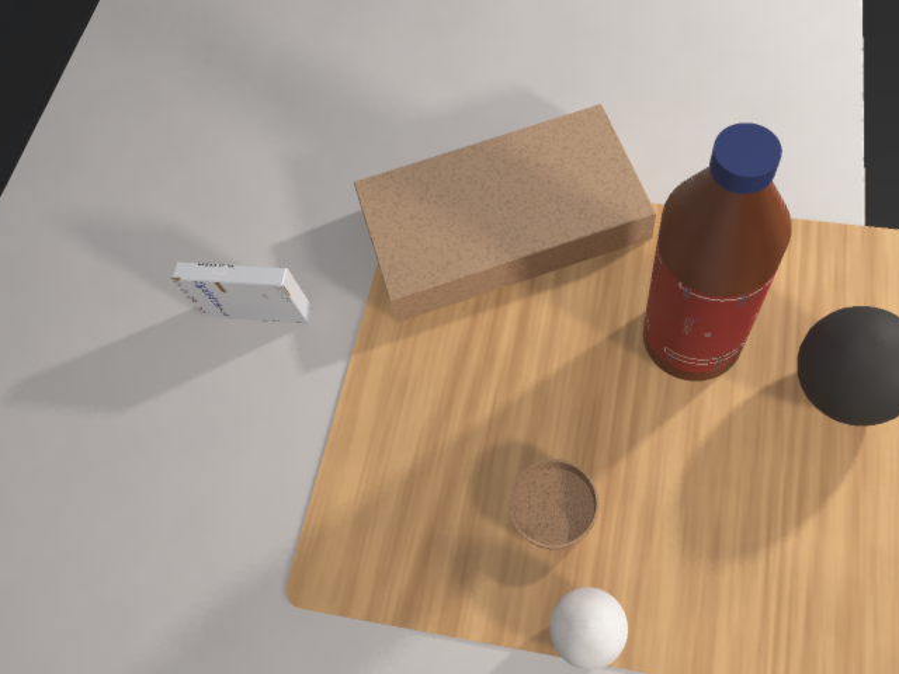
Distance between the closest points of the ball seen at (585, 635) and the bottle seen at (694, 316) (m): 0.146
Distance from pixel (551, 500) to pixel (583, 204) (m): 0.198
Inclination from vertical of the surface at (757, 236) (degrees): 27
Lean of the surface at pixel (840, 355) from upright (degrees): 53
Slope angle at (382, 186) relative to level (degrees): 0
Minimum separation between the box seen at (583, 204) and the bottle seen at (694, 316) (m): 0.046
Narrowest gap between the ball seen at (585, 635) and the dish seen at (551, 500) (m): 0.026
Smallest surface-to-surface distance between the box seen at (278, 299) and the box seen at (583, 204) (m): 0.055
